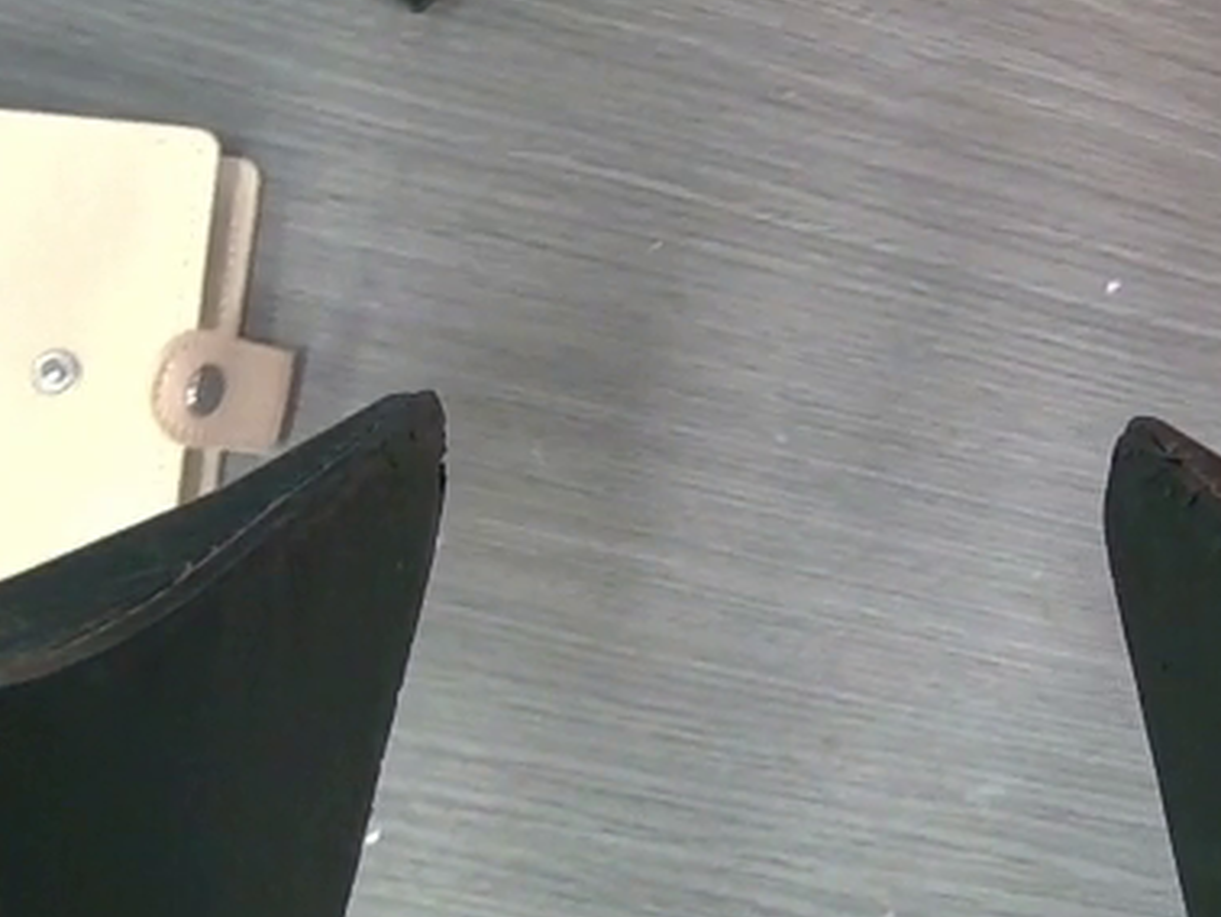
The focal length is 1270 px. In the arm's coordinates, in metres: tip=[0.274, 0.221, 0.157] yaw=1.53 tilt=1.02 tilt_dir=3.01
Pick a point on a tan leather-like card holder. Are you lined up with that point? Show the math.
Tan leather-like card holder: pixel (33, 372)
Going straight down, the gripper lands at: (678, 455)
Error right in the picture ≈ -0.129 m
Error up in the picture ≈ 0.015 m
Picture right, in the arm's axes = (cos(yaw), sin(yaw)) = (cos(1.53), sin(1.53)) = (0.041, 0.999)
Picture up, in the arm's axes = (-sin(yaw), cos(yaw)) = (-0.999, 0.041)
Move = error right × picture right + error up × picture up = -0.129 × (0.041, 0.999) + 0.015 × (-0.999, 0.041) = (-0.020, -0.128) m
Target = tip + move = (0.274, 0.221) + (-0.020, -0.128) = (0.254, 0.093) m
Length of the move = √((-0.020)² + (-0.128)²) = 0.130 m
Lined up (within 0.02 m)? 0.130 ≥ 0.02, so no
